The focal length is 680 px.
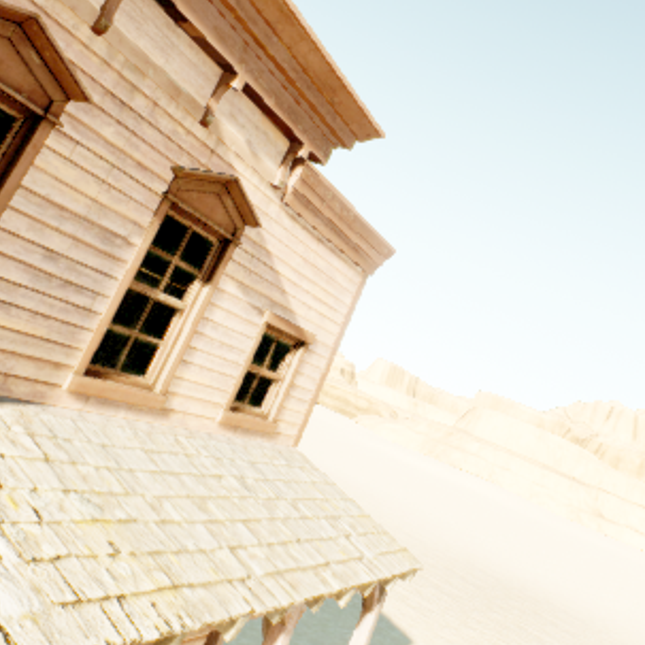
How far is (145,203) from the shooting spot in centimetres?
616

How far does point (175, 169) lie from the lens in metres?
6.21

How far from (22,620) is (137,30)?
4092 millimetres

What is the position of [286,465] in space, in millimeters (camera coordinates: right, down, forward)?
(-374, 1670, 8950)

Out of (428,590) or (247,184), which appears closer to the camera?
(247,184)

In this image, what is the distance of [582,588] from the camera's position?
3810 cm

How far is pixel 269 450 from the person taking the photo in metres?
9.06

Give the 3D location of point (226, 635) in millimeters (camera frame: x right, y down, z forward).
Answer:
(-608, 2103, 5286)

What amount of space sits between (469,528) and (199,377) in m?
39.7

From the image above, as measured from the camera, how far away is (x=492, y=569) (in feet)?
108

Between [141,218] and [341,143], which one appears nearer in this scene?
[141,218]

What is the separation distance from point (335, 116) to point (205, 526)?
4.31 metres

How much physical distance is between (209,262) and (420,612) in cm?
1690

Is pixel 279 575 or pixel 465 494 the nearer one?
pixel 279 575

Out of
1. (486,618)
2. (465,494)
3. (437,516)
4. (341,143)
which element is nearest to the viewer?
(341,143)

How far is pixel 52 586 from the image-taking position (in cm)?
410

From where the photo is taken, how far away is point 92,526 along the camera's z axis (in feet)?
16.0

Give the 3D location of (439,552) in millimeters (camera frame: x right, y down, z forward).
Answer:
(5441, 9891, 31865)

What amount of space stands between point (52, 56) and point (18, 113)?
0.48 meters

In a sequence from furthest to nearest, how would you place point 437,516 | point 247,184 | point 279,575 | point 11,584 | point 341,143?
point 437,516, point 341,143, point 247,184, point 279,575, point 11,584

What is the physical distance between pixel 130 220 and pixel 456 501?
56.1 m

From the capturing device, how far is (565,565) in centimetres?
4521

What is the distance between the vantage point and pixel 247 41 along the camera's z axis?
608cm
